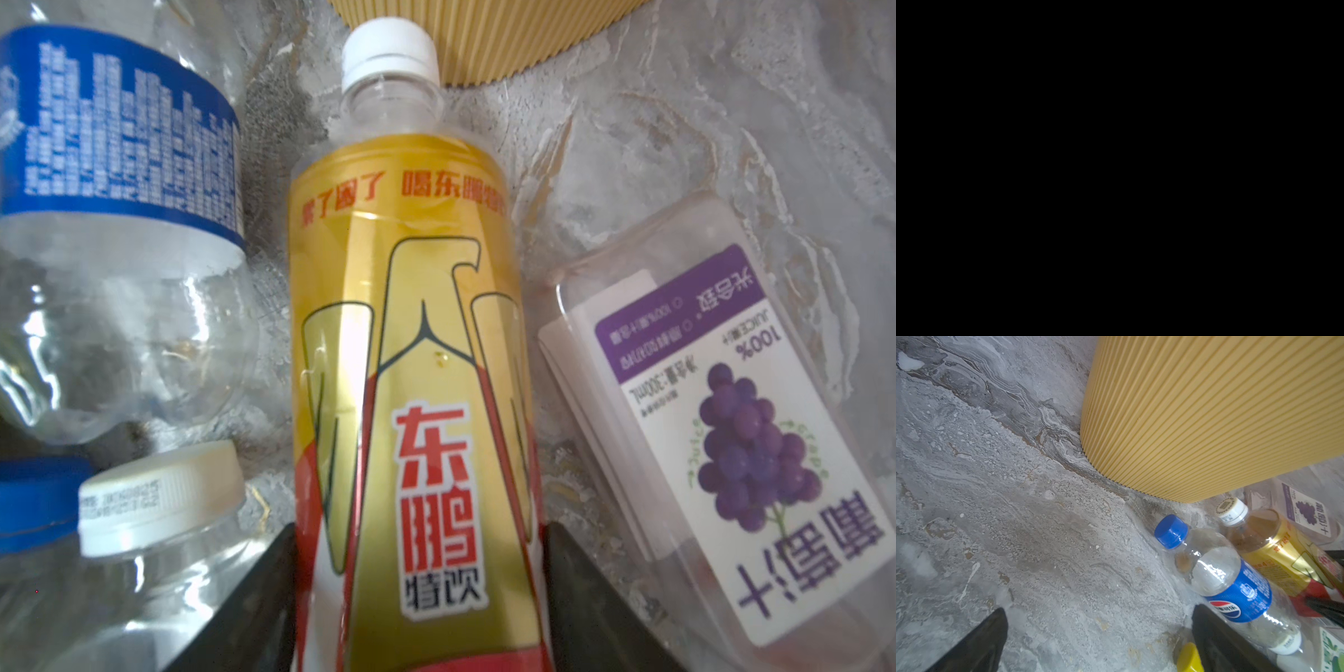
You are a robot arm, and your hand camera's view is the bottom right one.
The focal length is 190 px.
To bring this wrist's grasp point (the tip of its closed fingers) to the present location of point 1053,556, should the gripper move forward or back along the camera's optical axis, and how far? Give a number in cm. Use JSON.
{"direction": "forward", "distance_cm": 8.1}

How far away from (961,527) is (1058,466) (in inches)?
4.08

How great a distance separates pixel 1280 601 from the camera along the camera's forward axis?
0.653 feet

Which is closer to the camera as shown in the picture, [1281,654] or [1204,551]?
[1204,551]

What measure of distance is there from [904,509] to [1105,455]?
17.5 cm

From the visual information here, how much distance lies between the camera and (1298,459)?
145mm

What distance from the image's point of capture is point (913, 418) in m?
0.15

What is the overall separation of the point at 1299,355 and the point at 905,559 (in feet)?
0.85

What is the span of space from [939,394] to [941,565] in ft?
0.50

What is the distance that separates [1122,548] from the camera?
20.7 centimetres

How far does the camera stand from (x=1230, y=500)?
0.24m

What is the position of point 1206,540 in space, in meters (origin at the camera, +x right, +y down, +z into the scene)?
(0.084, 0.034, 0.196)

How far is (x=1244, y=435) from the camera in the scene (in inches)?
5.10

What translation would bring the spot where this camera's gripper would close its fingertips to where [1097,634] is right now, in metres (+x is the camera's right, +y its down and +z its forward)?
(-0.010, 0.060, 0.079)

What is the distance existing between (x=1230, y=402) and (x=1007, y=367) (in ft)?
0.77

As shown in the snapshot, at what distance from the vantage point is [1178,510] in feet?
0.84

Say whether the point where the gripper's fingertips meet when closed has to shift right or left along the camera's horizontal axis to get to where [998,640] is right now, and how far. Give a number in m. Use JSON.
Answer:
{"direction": "left", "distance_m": 0.043}

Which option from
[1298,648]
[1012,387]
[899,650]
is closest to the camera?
[899,650]

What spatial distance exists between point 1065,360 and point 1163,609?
0.31m

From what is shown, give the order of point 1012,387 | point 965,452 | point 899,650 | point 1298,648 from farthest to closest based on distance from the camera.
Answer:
point 1298,648
point 1012,387
point 965,452
point 899,650

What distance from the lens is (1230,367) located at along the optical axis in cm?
9.6

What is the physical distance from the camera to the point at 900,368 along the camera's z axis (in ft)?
0.53

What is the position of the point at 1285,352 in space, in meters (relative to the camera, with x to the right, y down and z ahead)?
(0.068, -0.058, 0.088)

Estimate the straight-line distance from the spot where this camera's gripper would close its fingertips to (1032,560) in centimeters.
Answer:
10.1

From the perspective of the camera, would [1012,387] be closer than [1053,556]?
No

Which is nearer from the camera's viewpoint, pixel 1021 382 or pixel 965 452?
pixel 965 452

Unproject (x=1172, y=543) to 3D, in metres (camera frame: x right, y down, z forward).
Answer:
(0.050, 0.036, 0.190)
